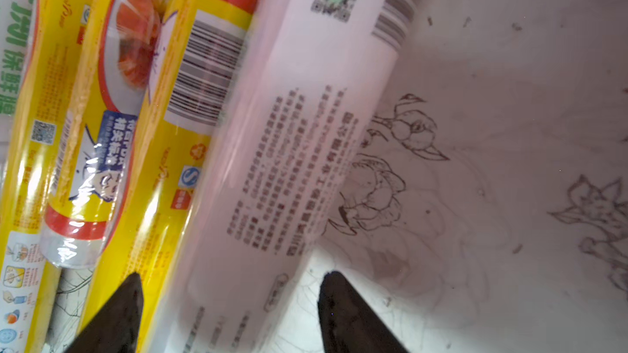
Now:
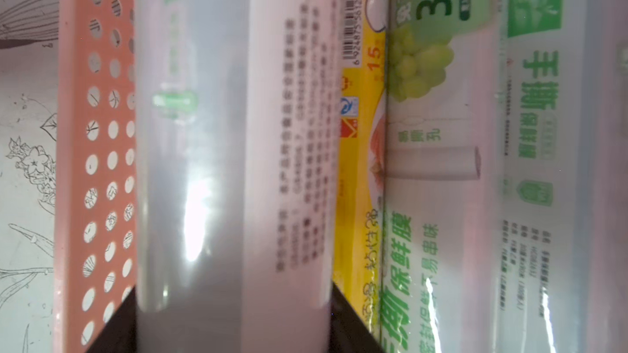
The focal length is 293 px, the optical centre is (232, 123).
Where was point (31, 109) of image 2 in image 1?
out of view
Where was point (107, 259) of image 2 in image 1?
out of view
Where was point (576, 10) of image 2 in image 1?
out of view
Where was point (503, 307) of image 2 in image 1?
out of view
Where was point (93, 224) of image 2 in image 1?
out of view
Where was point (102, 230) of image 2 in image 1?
out of view
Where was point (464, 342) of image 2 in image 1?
out of view
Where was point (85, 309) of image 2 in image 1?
out of view
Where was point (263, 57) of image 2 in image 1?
moved
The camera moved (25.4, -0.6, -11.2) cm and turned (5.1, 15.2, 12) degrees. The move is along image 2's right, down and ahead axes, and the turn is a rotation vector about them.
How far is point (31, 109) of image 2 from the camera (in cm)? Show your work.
In image 1: out of view, so can't triangulate
Estimated depth ≈ 22.3 cm
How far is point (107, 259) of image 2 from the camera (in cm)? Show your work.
In image 1: out of view, so can't triangulate
Estimated depth ≈ 15.2 cm
